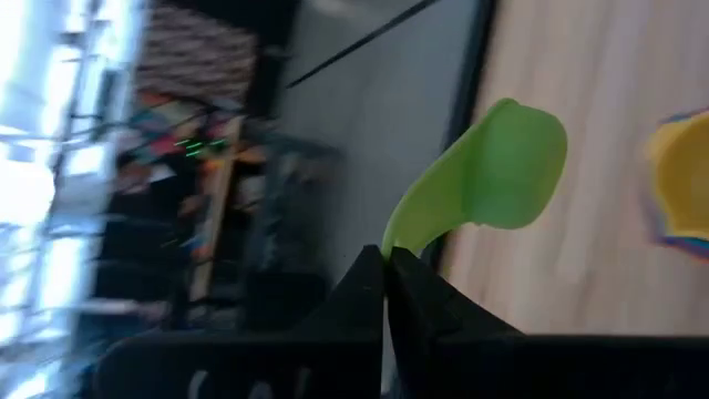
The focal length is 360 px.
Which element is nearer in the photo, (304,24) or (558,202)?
(558,202)

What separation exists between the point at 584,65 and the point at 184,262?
3.39m

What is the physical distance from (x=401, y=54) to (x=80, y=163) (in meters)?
2.78

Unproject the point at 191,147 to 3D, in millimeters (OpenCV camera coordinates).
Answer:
(-1499, -497, 3228)

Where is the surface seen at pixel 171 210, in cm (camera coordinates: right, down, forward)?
(-164.5, 6.2, 316.1)

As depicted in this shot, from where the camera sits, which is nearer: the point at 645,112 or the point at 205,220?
the point at 645,112

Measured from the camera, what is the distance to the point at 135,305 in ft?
10.13

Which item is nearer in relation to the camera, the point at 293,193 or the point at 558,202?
the point at 558,202

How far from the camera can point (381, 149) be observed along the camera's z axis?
2338mm

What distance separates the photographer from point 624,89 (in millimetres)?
277

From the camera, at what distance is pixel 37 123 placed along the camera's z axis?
9.850 ft

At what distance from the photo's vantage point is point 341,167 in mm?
2817

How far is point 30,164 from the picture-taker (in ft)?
9.79

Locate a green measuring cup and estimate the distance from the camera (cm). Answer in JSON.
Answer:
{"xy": [494, 172], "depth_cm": 14.2}

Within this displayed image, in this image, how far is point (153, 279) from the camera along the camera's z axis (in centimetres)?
310.6

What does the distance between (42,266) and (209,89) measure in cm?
205.9

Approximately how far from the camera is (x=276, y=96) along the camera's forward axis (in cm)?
360.7

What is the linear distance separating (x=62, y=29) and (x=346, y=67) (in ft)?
8.03
